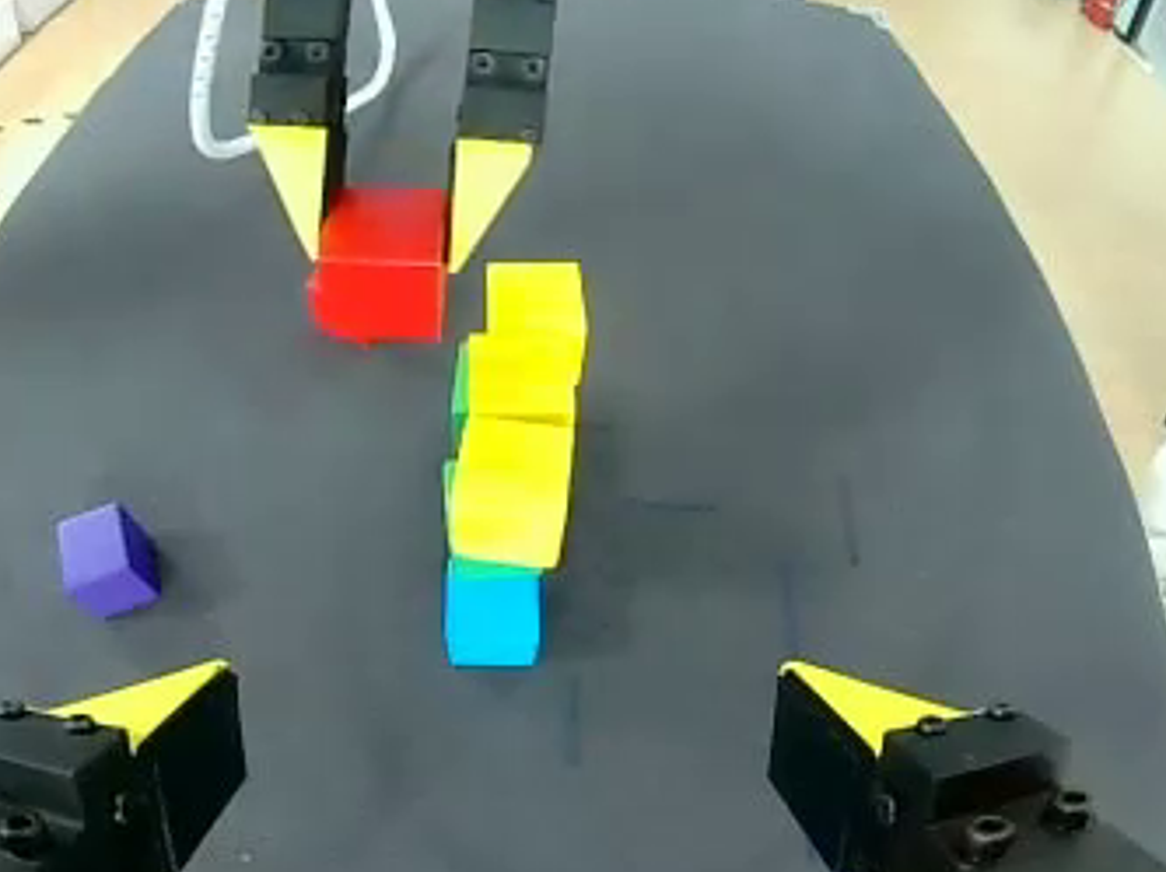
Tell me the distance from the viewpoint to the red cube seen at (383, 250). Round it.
~17 centimetres
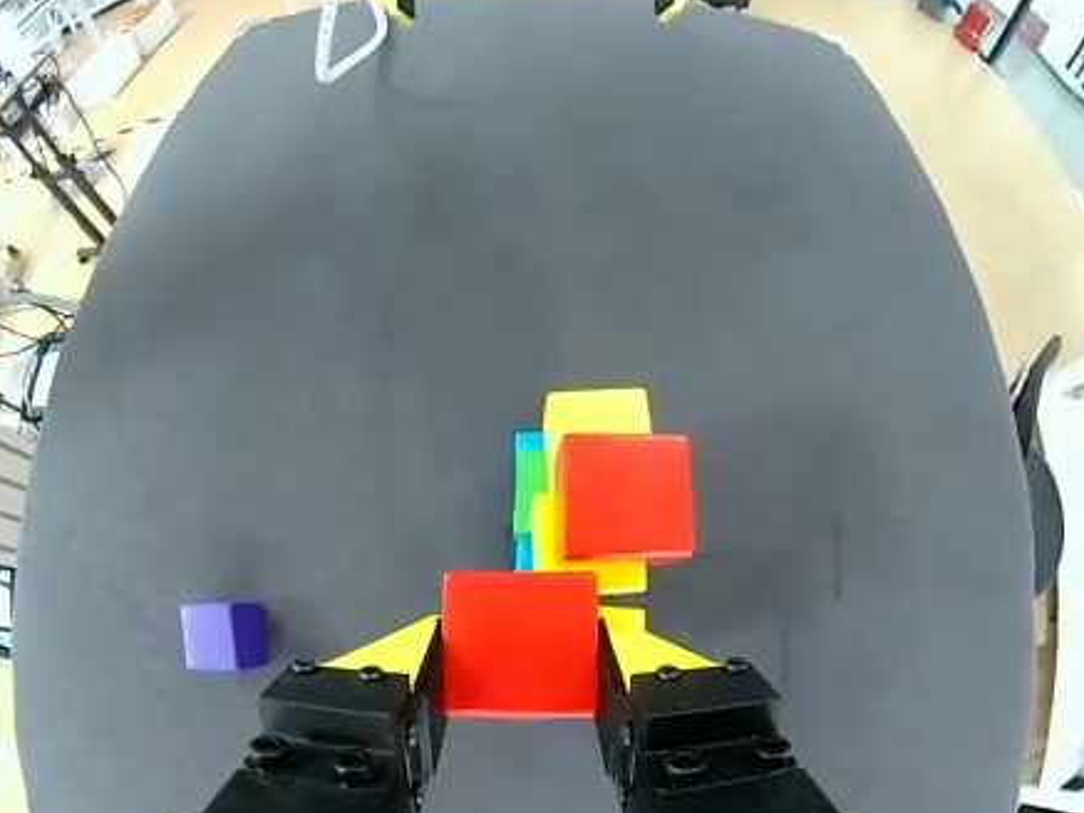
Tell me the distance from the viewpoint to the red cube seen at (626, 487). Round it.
~12 centimetres
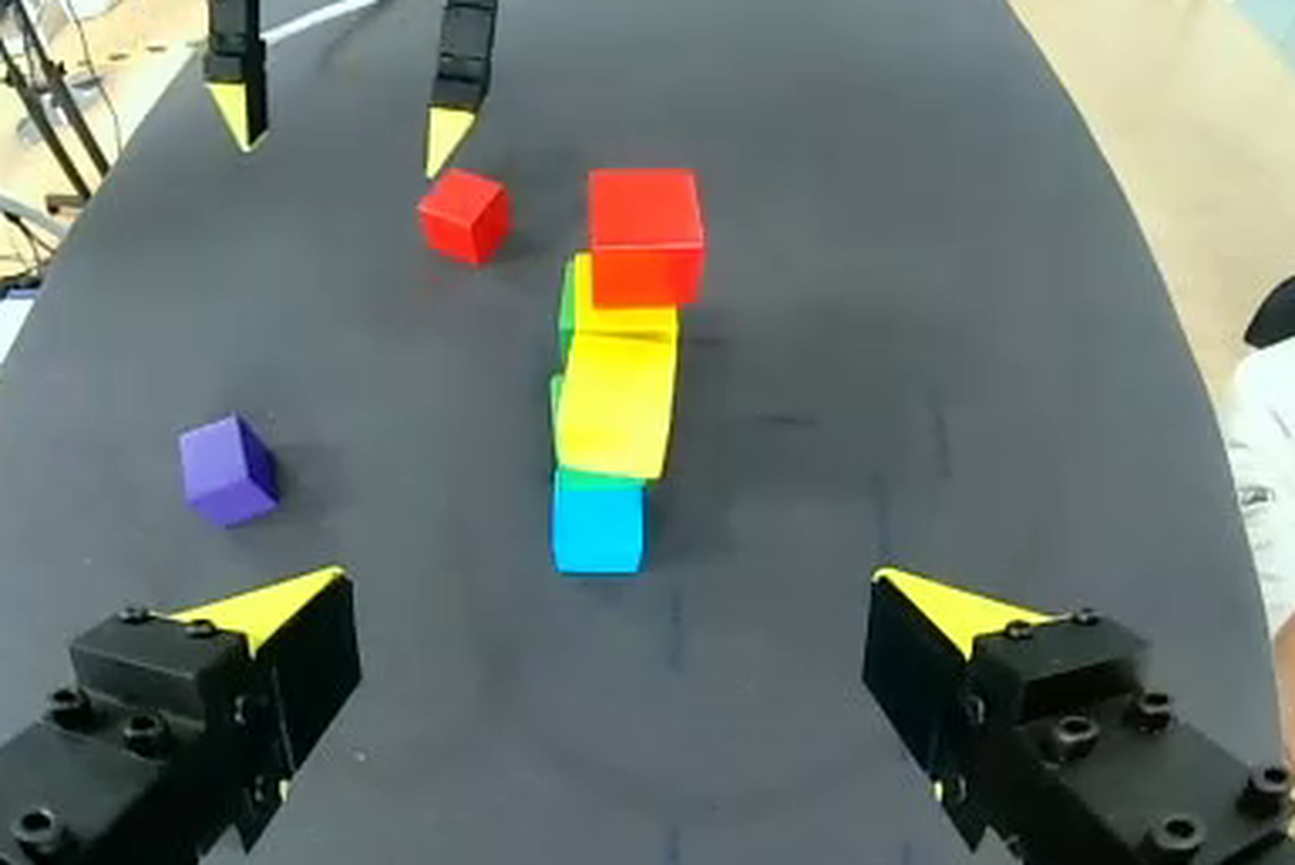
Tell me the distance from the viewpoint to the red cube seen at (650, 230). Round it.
~19 centimetres
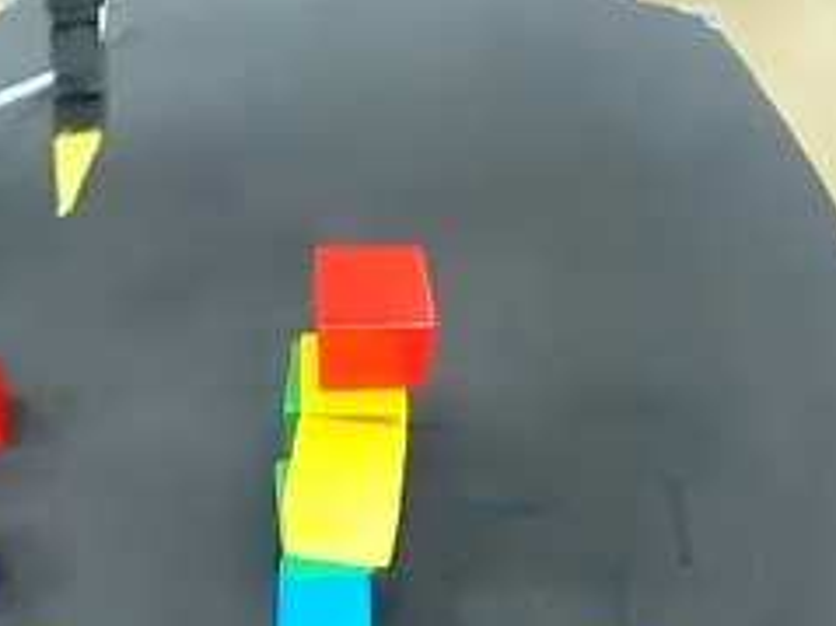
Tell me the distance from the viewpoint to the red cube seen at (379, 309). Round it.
~19 centimetres
